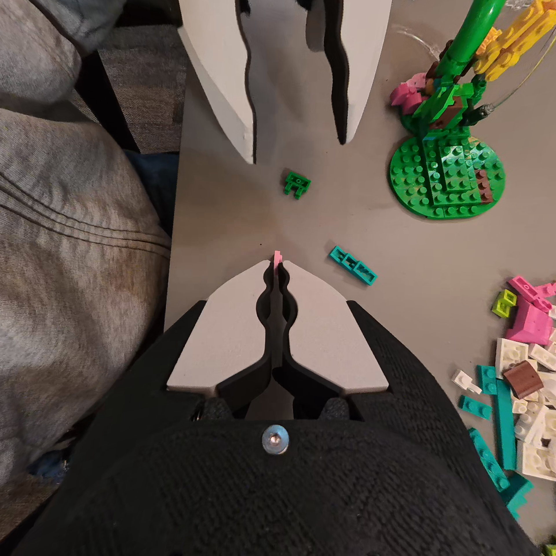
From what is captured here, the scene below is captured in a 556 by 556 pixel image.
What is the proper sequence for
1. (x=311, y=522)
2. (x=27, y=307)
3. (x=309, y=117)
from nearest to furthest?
(x=311, y=522) < (x=27, y=307) < (x=309, y=117)

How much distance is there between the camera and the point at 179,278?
15.2 centimetres

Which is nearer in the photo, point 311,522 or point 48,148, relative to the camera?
point 311,522

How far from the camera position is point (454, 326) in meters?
0.15

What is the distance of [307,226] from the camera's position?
0.16m

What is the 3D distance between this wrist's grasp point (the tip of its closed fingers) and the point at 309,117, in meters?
0.12

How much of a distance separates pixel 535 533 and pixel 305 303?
0.622ft

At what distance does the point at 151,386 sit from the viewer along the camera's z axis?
6.5cm

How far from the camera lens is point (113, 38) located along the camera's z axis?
1037 millimetres

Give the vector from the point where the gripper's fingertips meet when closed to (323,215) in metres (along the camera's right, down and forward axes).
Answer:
(0.032, -0.035, 0.017)

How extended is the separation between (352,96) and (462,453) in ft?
0.46

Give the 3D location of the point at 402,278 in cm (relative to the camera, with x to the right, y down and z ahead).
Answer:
(8.3, 0.0, 15.5)

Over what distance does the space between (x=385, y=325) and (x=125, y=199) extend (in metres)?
0.22

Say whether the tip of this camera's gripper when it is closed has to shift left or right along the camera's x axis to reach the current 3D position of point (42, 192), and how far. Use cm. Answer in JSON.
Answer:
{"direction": "left", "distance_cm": 12.9}

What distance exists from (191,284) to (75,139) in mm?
121

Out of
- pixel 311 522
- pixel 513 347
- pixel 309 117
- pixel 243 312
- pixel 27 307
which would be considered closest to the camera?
pixel 311 522

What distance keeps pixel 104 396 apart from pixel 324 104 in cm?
29.2

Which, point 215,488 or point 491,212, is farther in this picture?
point 491,212

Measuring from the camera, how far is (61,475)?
0.818 feet

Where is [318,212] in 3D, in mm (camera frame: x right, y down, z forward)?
(28, -45, 162)

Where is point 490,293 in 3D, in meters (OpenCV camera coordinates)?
(0.140, 0.010, 0.154)

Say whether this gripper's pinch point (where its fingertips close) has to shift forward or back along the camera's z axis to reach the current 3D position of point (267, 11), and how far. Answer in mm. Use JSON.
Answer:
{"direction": "forward", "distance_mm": 46}

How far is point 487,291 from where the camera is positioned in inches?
6.06

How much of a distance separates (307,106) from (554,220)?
7.60 inches

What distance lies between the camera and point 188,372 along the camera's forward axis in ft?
0.22

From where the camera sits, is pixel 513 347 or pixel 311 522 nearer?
pixel 311 522

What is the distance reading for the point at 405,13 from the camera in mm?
192
